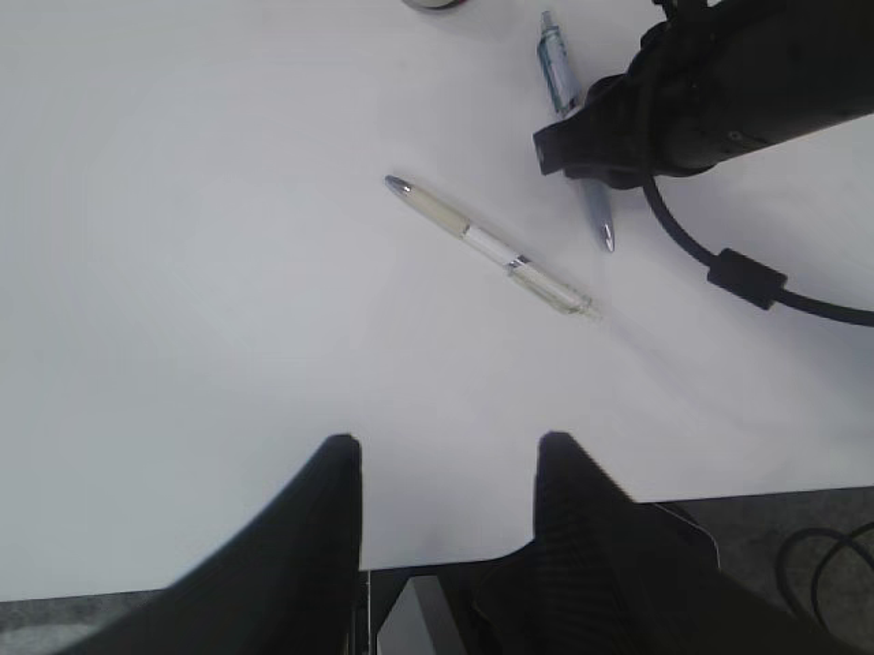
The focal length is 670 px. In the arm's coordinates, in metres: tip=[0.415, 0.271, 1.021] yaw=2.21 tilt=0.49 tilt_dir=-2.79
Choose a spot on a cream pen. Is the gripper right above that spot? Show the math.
Cream pen: at (484, 246)
Spot straight below the gripper: (373, 409)
Gap right in the image: about 0.061 m
Gap up in the image: about 0.092 m
Image right, in the arm's axes = (cos(yaw), sin(yaw)) = (cos(2.21), sin(2.21)) = (-0.597, 0.803)
Image up, in the arm's axes = (-sin(yaw), cos(yaw)) = (-0.803, -0.597)
Move = gap right * image right + gap up * image up = 0.061 * (-0.597, 0.803) + 0.092 * (-0.803, -0.597) = (-0.110, -0.006) m
New position = tip + move = (0.415, 0.271) + (-0.110, -0.006) = (0.305, 0.265) m
Length of the move = sqrt((-0.110)^2 + (-0.006)^2) = 0.110 m
Lined up (within 0.02 m)? 0.110 >= 0.02, so no
